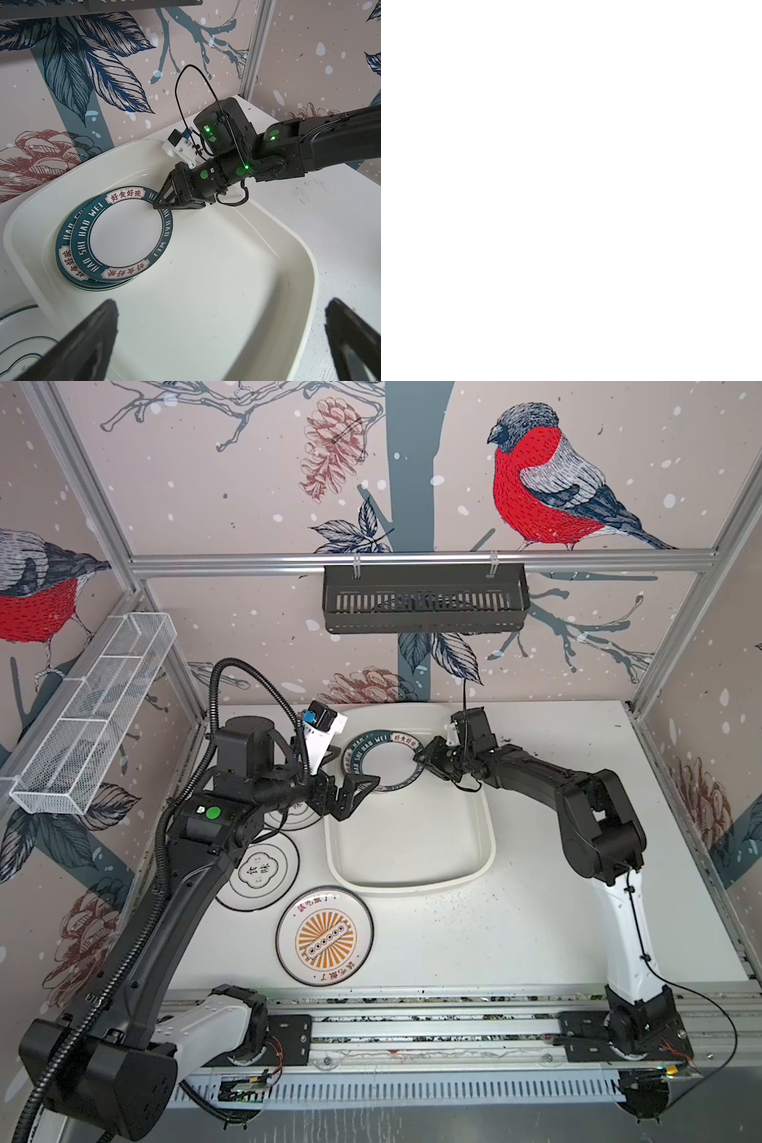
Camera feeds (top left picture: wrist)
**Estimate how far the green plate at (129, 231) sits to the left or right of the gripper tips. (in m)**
left by 0.179m

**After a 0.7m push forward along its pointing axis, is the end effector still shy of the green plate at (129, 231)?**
no

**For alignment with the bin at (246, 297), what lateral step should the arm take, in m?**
right by 0.052m

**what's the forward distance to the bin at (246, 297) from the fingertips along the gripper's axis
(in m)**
approximately 0.208m

